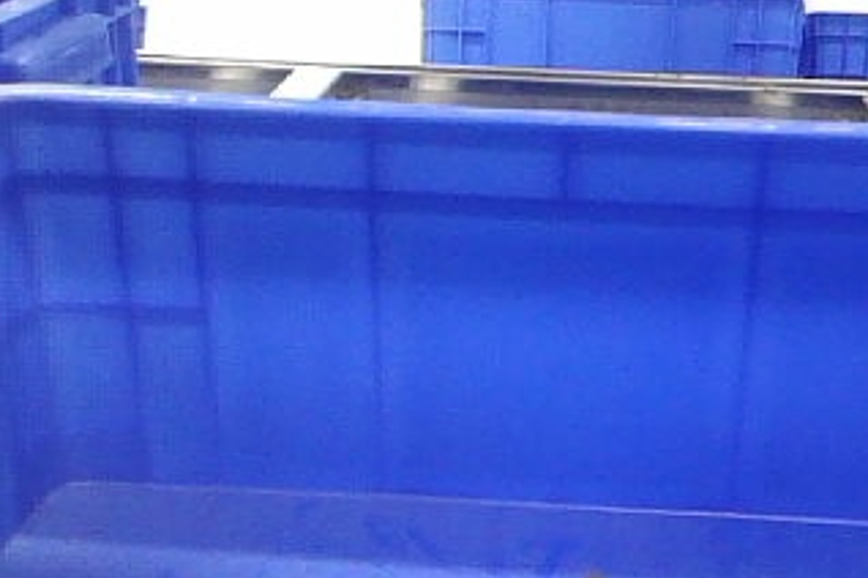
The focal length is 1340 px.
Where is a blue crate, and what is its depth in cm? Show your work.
Pixel: (492, 9)
Opposite edges: (425, 9), (801, 23)
Size in pixels = sqrt((801 - 425)^2 + (23 - 9)^2) = 376 px
True size: about 42.0 cm
Distance from the camera = focal length * true size / size in pixels = 1340 * 42.0 / 376 = 149.7 cm
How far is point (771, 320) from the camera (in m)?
0.495
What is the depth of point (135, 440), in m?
0.530
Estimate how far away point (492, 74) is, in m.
1.160
